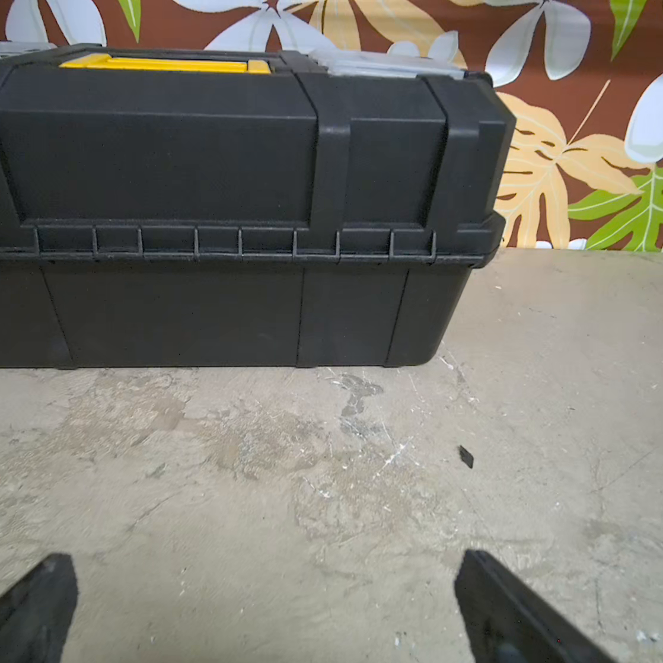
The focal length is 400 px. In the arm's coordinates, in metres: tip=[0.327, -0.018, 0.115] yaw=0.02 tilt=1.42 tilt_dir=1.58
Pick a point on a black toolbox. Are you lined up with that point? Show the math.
Black toolbox: at (139, 215)
Spot straight below the gripper: below the picture
Error right in the picture ≈ -0.077 m
Error up in the picture ≈ 0.181 m
Picture right, in the arm's axes = (cos(yaw), sin(yaw)) = (cos(0.02), sin(0.02)) = (1.000, 0.020)
Picture up, in the arm's axes = (-sin(yaw), cos(yaw)) = (-0.020, 1.000)
Move = error right × picture right + error up × picture up = -0.077 × (1.000, 0.020) + 0.181 × (-0.020, 1.000) = (-0.081, 0.179) m
Target = tip + move = (0.327, -0.018) + (-0.081, 0.179) = (0.246, 0.161) m
Length of the move = √((-0.081)² + 0.179²) = 0.196 m
Lined up (within 0.02 m)? 0.196 ≥ 0.02, so no
